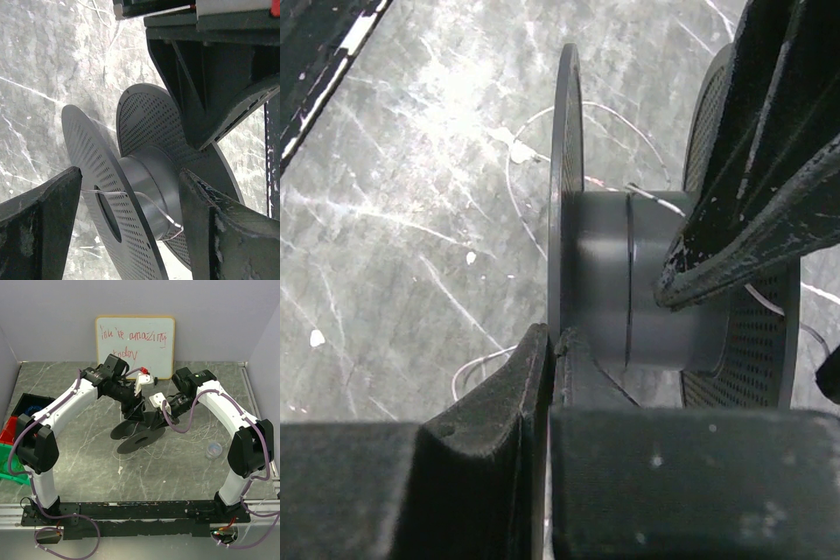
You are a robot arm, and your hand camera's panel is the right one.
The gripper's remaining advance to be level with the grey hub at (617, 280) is 3.6 cm.
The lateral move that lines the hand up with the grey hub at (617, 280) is 2.0 cm to the right.
